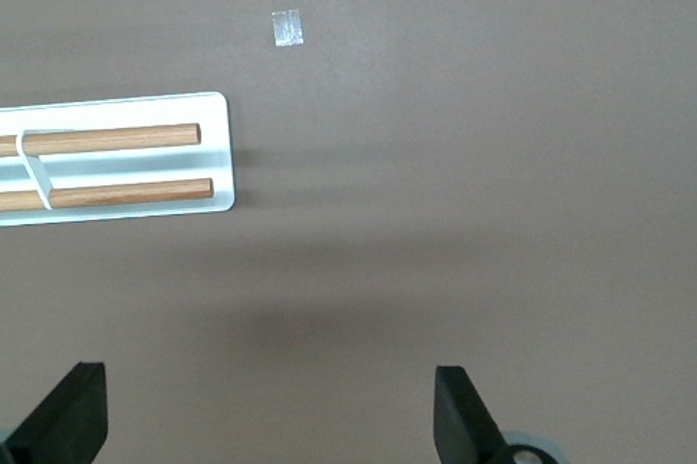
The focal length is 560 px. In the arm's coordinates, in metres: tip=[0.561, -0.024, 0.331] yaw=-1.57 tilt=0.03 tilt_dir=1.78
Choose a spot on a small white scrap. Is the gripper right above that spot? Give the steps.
Small white scrap: pixel (288, 26)
Spot straight below the gripper: (307, 199)
Error right in the picture: about -0.015 m
Error up in the picture: about 0.153 m
Picture right, in the arm's axes = (cos(yaw), sin(yaw)) = (cos(-1.57), sin(-1.57)) = (0.001, -1.000)
Picture up, in the arm's axes = (-sin(yaw), cos(yaw)) = (1.000, 0.001)
Move = error right * picture right + error up * picture up = -0.015 * (0.001, -1.000) + 0.153 * (1.000, 0.001) = (0.153, 0.015) m
Target = tip + move = (0.561, -0.024) + (0.153, 0.015) = (0.714, -0.009) m
Length of the move = sqrt(0.153^2 + 0.015^2) = 0.154 m
Lined up (within 0.02 m)? 0.154 >= 0.02, so no
